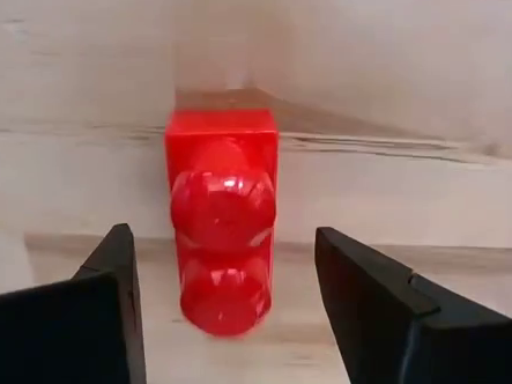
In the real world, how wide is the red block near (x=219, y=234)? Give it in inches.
I'd put it at 1.1 in.
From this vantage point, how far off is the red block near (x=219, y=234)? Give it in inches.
3.8 in.
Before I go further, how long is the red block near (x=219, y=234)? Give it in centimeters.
It's 6.7 cm long.
